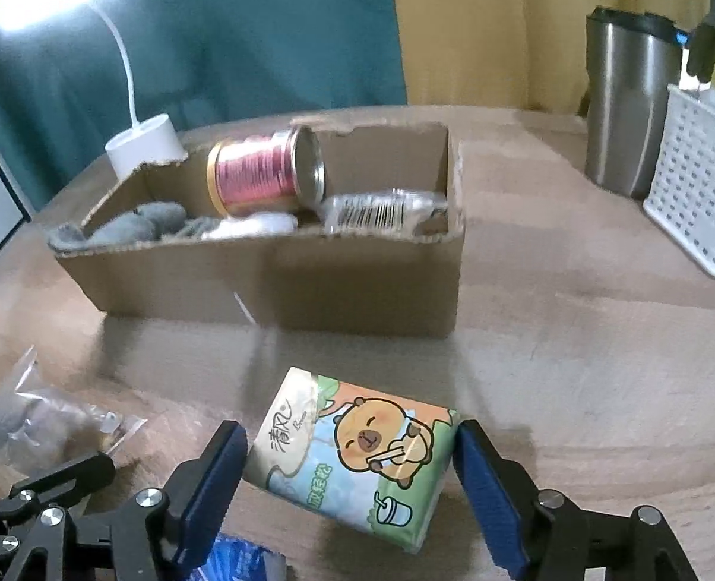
Tell me which of the capybara-printed tissue pack at (355, 456) and the cardboard box at (295, 278) sits nearer to the lens. -> the capybara-printed tissue pack
If I drew a straight line from the capybara-printed tissue pack at (355, 456) to the cardboard box at (295, 278), how long would it be, in meters? -> approx. 0.089 m
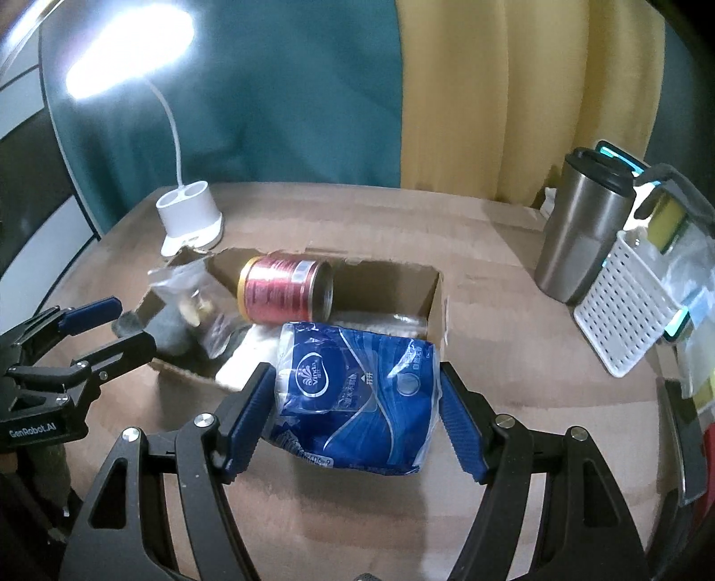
Tell me which of the tissue pack at (358, 398) and the tabletop at (492, 277) sits nearer to the lens. -> the tissue pack
If I drew a straight line from the tissue pack at (358, 398) to the tabletop at (492, 277), how long would it be, in meters? -> approx. 0.254 m
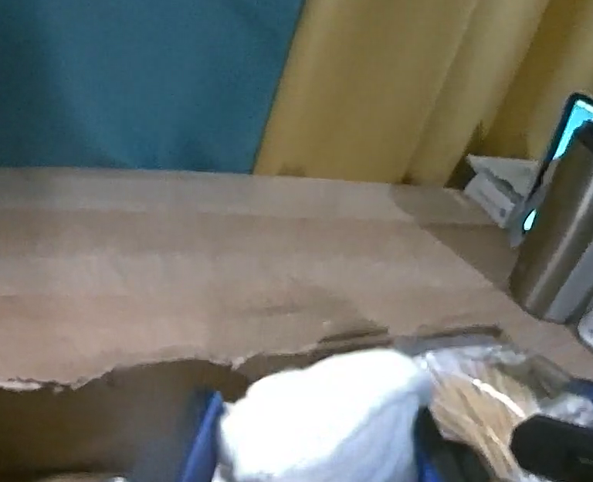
Tell me which of the steel tumbler at (578, 242) and the surface at (577, 50) sits nearer to the lens. -> the steel tumbler at (578, 242)
If I drew a straight line from the wooden table at (154, 249) to the swab bag at (470, 404), how long would it be, in meters? -> approx. 0.247 m
